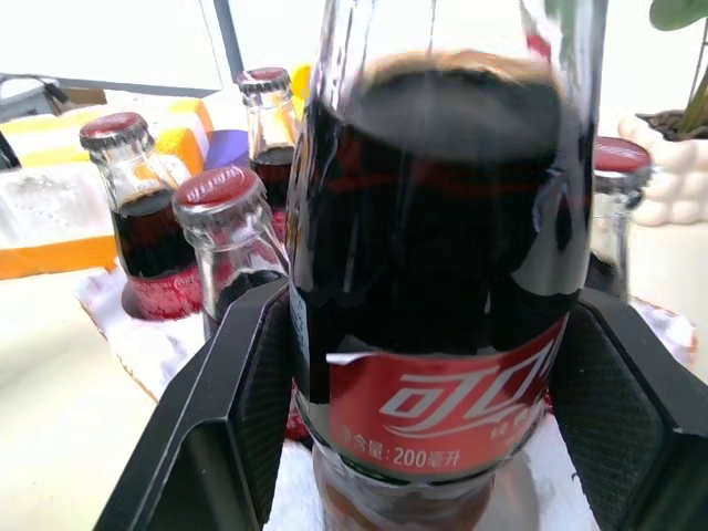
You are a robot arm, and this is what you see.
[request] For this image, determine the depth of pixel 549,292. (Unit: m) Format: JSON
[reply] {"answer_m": 0.062}
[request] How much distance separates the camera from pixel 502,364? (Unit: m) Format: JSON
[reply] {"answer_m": 0.064}
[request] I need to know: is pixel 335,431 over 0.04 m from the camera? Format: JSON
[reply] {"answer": true}
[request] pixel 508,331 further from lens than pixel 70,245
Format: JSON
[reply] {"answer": false}
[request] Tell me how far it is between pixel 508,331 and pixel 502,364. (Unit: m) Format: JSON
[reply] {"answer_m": 0.006}
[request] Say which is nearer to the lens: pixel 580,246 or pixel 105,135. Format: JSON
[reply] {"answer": "pixel 580,246"}
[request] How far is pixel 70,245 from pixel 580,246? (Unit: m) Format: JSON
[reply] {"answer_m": 0.452}
